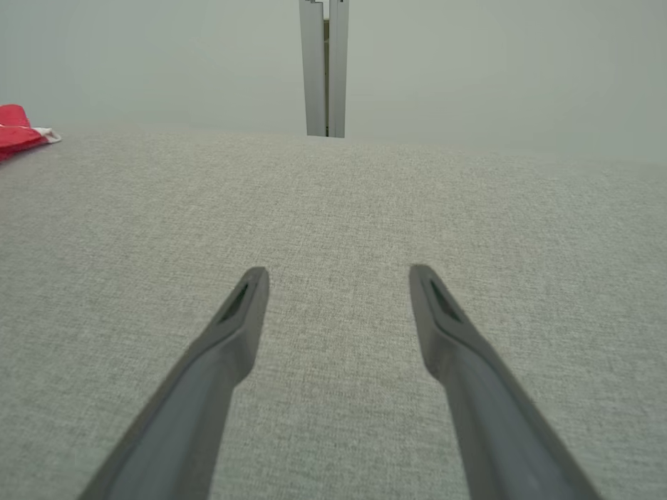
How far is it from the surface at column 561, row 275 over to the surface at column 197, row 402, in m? 0.212 m.
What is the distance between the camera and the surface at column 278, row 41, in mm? 597 mm.
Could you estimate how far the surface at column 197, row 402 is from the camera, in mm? 65 mm.
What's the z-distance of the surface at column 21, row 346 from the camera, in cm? 16.3 cm.
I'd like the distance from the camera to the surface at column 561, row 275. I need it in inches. 8.1 in.
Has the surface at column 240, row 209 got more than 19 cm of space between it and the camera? Yes.
